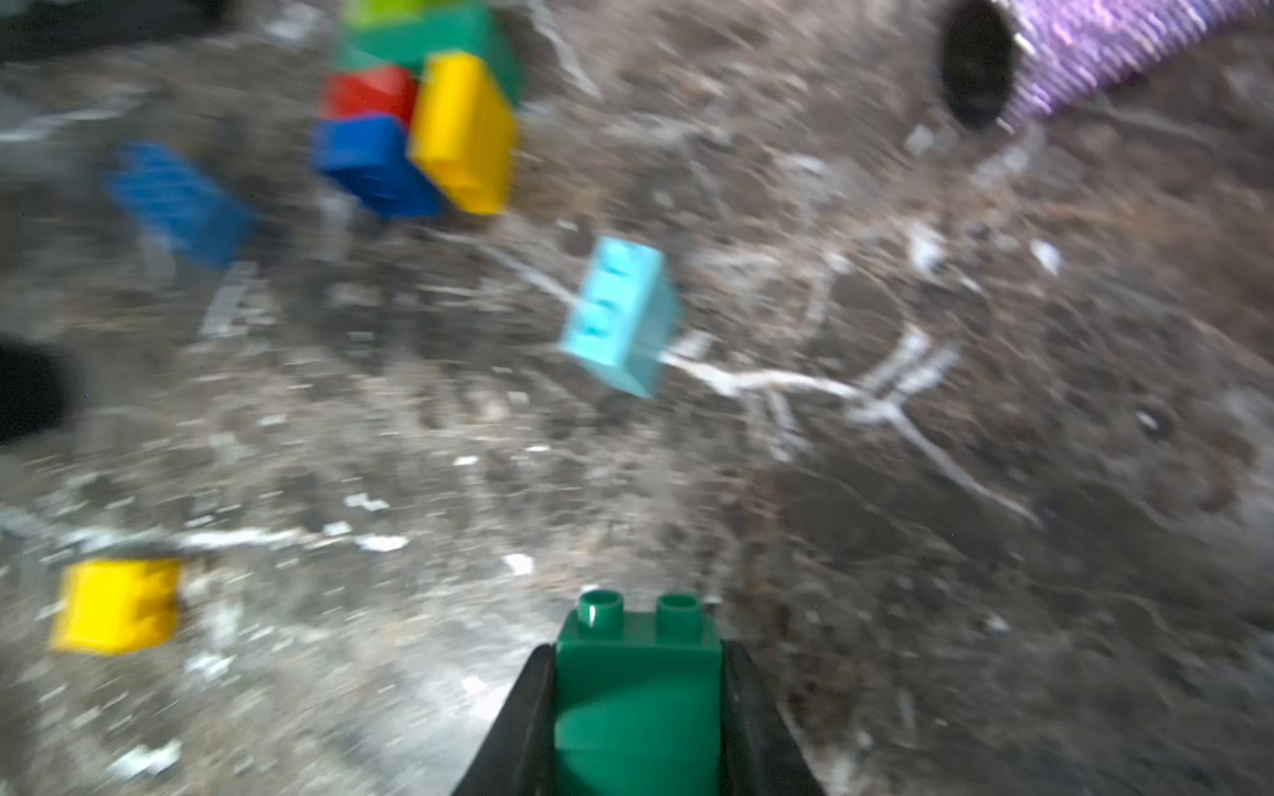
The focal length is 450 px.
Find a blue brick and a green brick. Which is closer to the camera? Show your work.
Blue brick: pixel (161, 192), depth ≈ 21.0 cm
Green brick: pixel (639, 664), depth ≈ 8.2 cm
Depths: 8.2 < 21.0
Closer to the camera: green brick
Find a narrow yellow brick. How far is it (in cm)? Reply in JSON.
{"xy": [462, 142], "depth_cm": 15.6}
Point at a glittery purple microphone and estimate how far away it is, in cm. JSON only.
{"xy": [1028, 54], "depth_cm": 10.9}
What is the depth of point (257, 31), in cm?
24.6
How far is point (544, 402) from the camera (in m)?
0.162
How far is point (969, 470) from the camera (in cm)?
12.5
